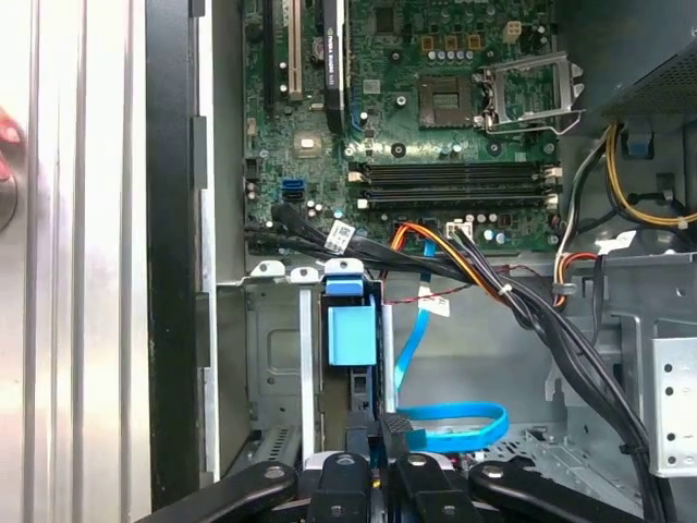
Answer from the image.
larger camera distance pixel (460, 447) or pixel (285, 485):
Pixel (460, 447).
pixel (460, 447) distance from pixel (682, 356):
106 millimetres.
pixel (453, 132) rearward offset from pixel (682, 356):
153 millimetres.
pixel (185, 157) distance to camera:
183 millimetres.
